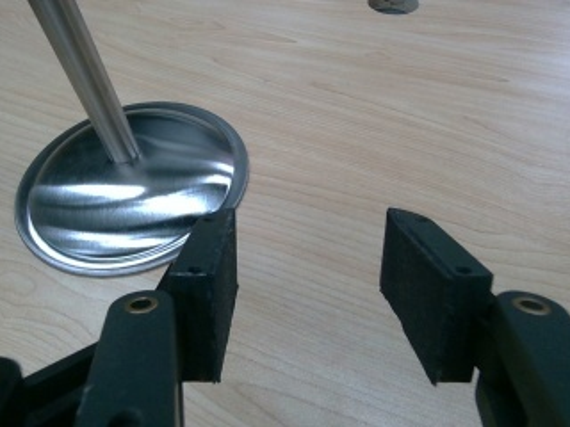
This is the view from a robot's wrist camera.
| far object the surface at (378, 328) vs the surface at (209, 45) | surface at (209, 45) |
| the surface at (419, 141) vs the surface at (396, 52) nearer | surface at (419, 141) |
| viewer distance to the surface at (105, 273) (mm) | 204 |
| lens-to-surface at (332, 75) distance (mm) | 310 |
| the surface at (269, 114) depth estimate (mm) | 283 |
